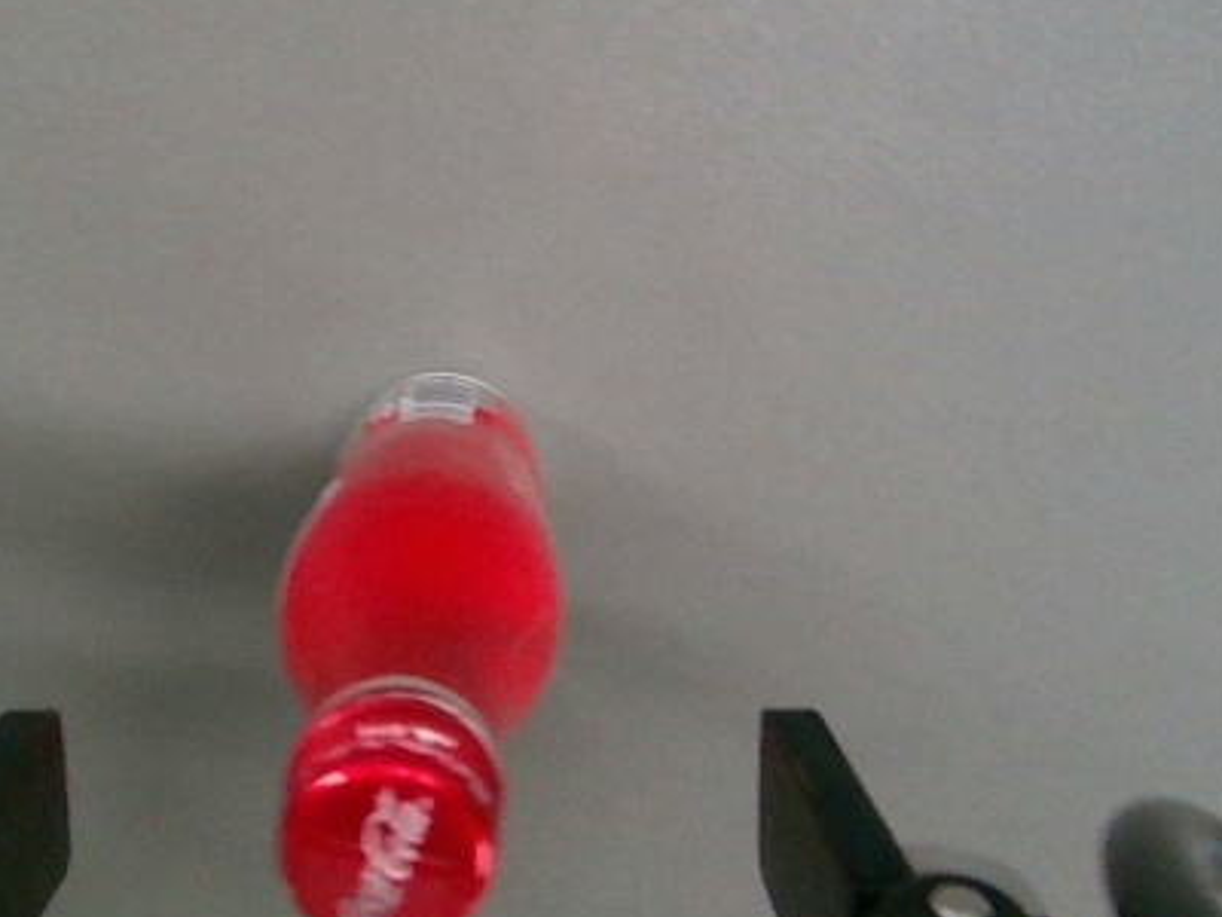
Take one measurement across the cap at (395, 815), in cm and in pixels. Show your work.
Physical span ≈ 2.3 cm
Edges: (287, 803), (497, 828)
Span in pixels = √((497 − 287)² + (828 − 803)²) = 211 px
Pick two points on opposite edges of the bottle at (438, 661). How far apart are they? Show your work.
Physical span ≈ 4.1 cm
Edges: (285, 661), (551, 661)
Span in pixels = 551 − 285 = 266 px
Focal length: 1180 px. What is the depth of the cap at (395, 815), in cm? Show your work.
Depth = focal length × physical span / span in pixels = 1180 × 2.3 / 211 = 12.9 cm
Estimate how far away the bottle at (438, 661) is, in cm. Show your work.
Depth = focal length × physical span / span in pixels = 1180 × 4.1 / 266 = 18.2 cm
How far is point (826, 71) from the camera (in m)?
0.303
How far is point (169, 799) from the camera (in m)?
0.326
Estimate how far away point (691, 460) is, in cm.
31.6
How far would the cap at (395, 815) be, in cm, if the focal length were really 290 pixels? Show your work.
Depth = focal length × physical span / span in pixels = 290 × 2.3 / 211 = 3.2 cm
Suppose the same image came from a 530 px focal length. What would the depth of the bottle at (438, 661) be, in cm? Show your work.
Depth = focal length × physical span / span in pixels = 530 × 4.1 / 266 = 8.2 cm
